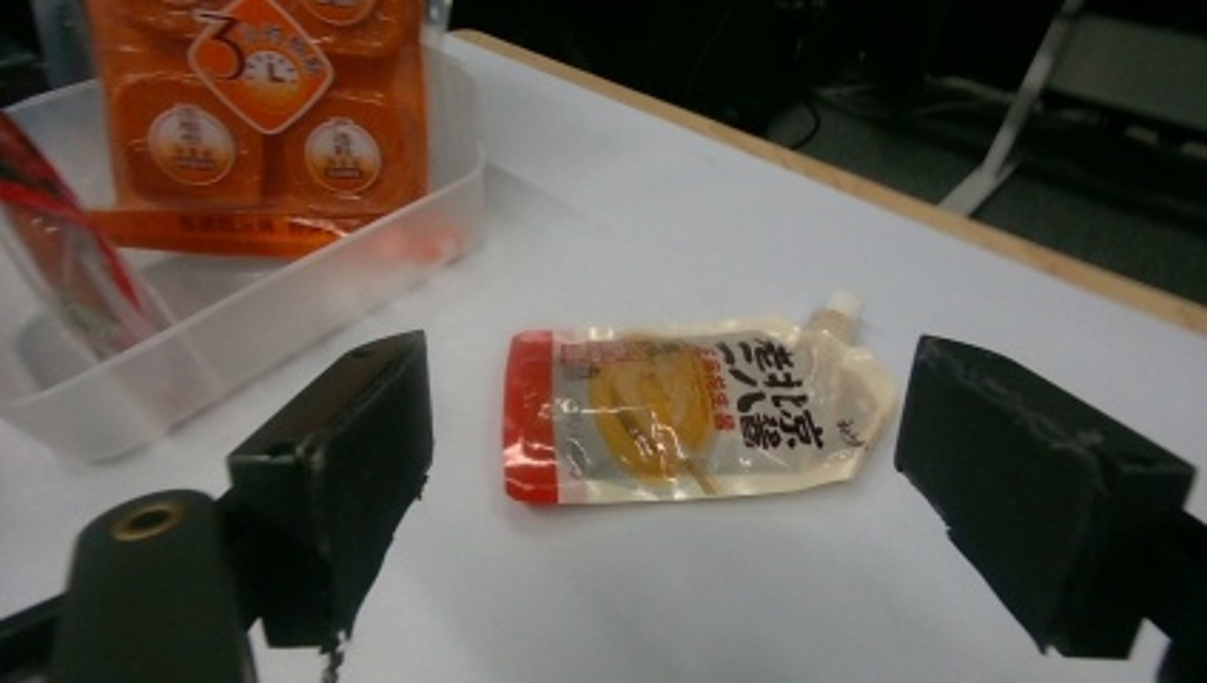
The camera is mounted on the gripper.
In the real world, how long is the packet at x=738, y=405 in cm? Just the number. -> 16.0
